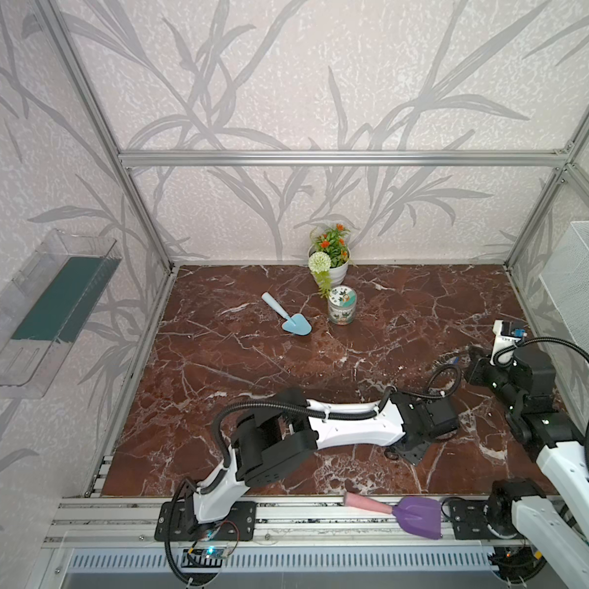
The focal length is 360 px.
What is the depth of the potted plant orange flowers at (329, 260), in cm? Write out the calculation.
Edges: (329, 229), (329, 292)
Real size ~ 19.0 cm
Apparent size = 292 - 229 = 63 px
Depth = focal length * real size / apparent size = 360 * 19.0 / 63 = 108.6 cm
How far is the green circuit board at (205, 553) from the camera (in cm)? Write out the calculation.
Edges: (182, 553), (228, 553)
Real size ~ 9.0 cm
Apparent size = 228 - 182 = 46 px
Depth = focal length * real size / apparent size = 360 * 9.0 / 46 = 70.4 cm
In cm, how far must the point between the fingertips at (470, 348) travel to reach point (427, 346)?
22.2
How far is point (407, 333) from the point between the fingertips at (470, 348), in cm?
26.3
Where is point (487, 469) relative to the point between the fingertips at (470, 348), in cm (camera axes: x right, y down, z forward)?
3.8, 27.7, 0.1
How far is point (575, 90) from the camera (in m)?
0.864
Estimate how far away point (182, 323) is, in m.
1.091
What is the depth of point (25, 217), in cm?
69.4
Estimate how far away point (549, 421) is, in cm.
57.4
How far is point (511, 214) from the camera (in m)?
1.145
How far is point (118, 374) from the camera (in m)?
1.001
